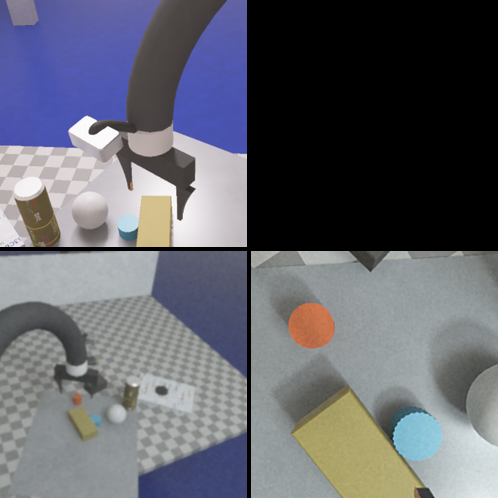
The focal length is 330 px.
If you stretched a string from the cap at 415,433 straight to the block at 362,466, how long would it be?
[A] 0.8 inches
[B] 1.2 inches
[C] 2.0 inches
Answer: [C]
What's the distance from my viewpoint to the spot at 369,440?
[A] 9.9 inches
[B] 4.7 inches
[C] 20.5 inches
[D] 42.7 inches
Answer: [A]
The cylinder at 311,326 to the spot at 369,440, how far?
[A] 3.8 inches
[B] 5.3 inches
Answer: [A]
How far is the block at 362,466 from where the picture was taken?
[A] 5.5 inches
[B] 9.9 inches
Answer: [B]
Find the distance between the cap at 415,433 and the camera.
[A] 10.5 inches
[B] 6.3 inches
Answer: [A]
